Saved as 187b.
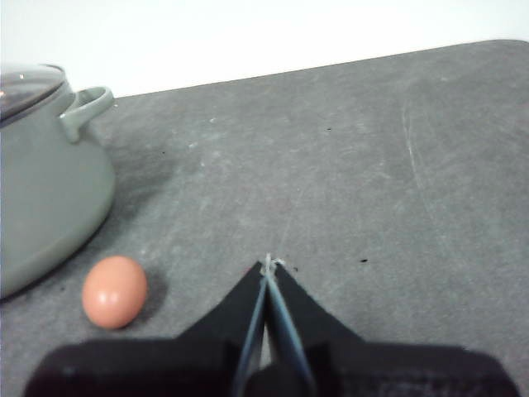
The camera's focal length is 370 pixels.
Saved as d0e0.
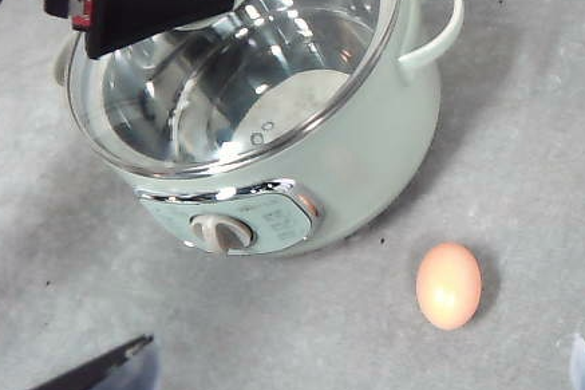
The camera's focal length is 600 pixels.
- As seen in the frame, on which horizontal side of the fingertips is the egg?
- Right
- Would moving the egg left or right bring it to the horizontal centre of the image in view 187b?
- Right
